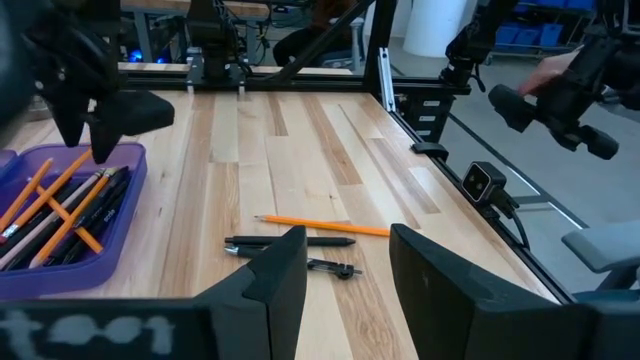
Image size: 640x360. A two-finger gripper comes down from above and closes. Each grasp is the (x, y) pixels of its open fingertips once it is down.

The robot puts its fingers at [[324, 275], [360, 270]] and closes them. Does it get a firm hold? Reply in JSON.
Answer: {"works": false, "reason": "slips"}

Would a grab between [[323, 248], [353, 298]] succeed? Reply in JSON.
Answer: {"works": true}

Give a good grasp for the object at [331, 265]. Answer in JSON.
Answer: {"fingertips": [[333, 284], [338, 259]]}

